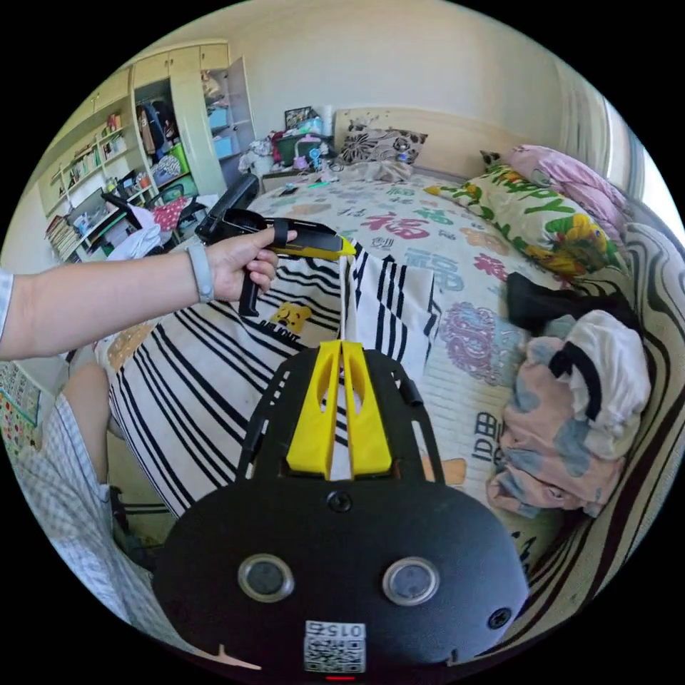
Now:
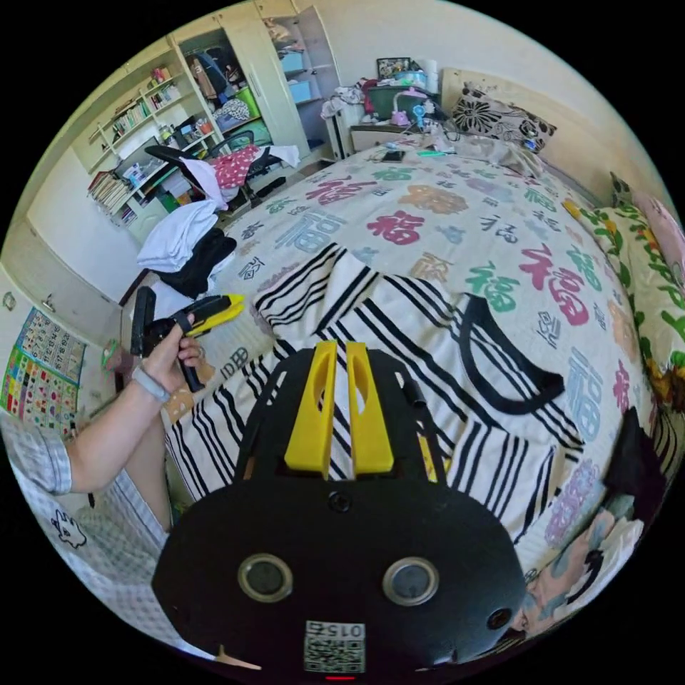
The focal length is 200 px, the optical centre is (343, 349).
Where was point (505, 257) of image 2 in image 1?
[350, 223]
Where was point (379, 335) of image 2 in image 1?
hidden
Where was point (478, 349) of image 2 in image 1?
[320, 260]
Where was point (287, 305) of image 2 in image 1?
hidden
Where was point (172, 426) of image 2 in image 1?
[116, 376]
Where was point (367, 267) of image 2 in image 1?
hidden
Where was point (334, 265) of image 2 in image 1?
hidden
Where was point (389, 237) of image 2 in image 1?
hidden
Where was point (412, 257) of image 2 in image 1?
hidden
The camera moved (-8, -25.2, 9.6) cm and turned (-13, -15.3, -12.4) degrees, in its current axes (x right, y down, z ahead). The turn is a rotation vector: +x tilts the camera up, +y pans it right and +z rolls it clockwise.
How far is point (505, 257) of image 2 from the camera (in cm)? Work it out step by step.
Same point in image 1: (350, 223)
Lens distortion: too large to triangulate
Depth by eye ~ 27.8 cm
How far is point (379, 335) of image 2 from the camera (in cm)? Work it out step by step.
Same point in image 1: hidden, so can't triangulate
Depth by eye ~ 26.5 cm
